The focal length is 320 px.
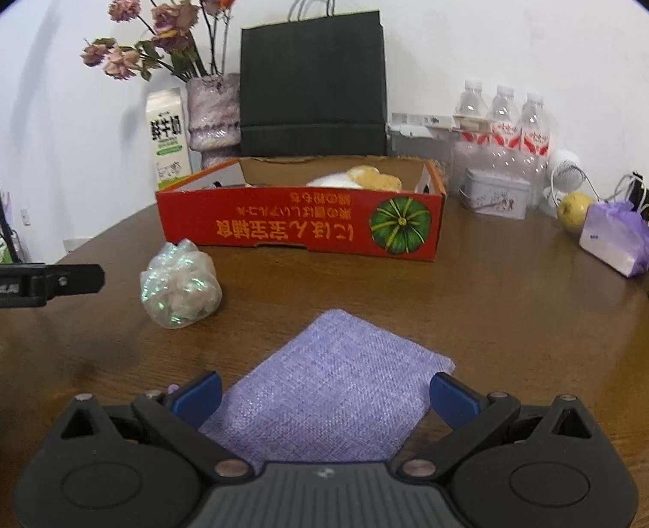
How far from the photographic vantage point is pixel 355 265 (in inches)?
12.02

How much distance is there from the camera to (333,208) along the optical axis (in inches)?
12.00

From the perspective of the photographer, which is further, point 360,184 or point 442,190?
point 360,184

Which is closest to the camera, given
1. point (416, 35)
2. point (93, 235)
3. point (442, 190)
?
point (442, 190)

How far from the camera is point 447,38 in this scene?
0.456m

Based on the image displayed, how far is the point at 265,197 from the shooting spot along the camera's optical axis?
0.314 meters

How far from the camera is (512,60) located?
0.434 metres

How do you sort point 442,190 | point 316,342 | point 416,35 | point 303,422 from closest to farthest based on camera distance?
point 303,422 → point 316,342 → point 442,190 → point 416,35

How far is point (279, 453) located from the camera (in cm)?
12.9

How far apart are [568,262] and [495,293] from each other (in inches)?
6.32

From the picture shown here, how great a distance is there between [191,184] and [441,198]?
32.6cm

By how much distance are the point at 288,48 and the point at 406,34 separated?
0.223 metres

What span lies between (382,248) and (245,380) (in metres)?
0.194

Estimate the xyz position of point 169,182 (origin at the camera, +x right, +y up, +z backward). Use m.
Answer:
(-0.299, 0.164, -0.558)

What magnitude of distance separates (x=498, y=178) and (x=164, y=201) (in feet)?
1.536

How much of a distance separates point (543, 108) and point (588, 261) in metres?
0.311

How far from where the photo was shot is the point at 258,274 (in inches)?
11.71

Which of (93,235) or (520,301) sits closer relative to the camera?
(520,301)

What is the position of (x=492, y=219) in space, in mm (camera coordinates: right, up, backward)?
(254, 74, -437)

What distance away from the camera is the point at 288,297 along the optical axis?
25.9 cm

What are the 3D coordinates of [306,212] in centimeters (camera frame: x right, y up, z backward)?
(-1.8, 5.1, -31.4)

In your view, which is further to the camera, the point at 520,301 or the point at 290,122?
the point at 290,122

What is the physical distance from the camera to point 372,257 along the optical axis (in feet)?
1.047
